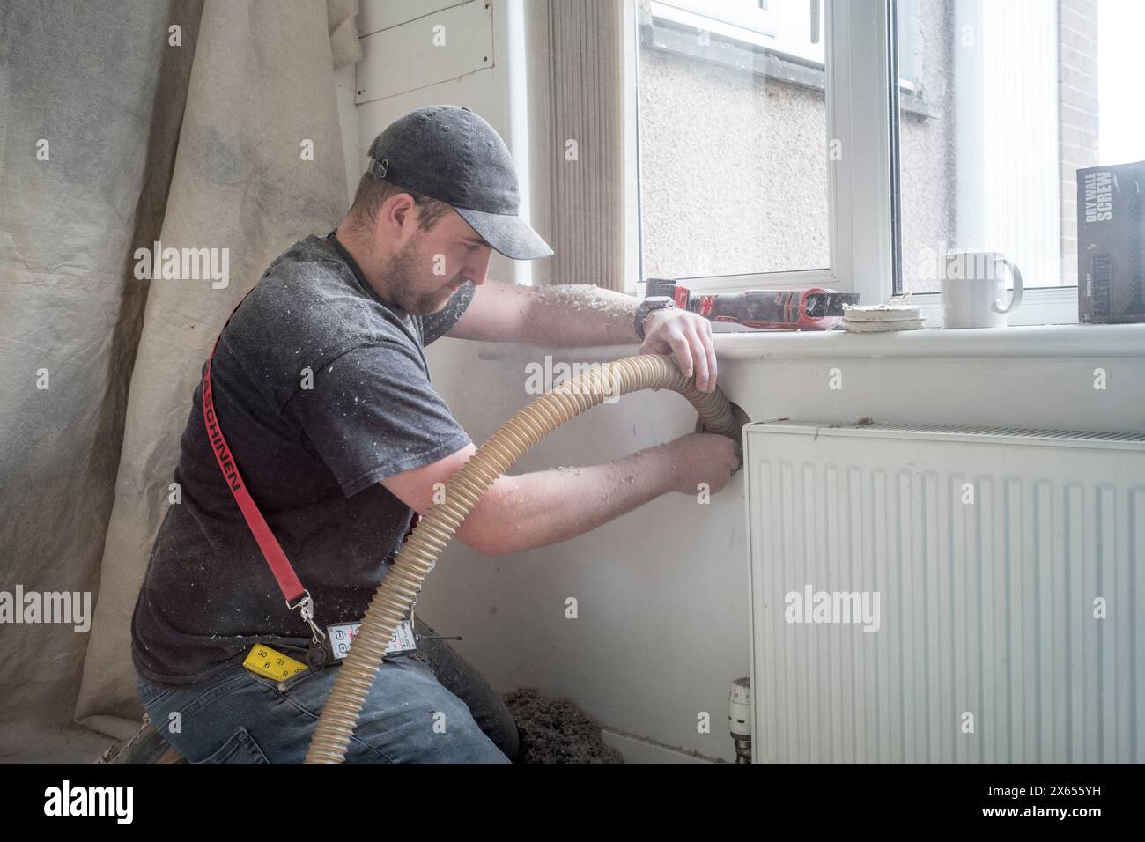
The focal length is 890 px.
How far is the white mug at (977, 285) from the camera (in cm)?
123.4
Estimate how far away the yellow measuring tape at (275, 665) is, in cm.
123.6
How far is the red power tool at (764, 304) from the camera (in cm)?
146.0
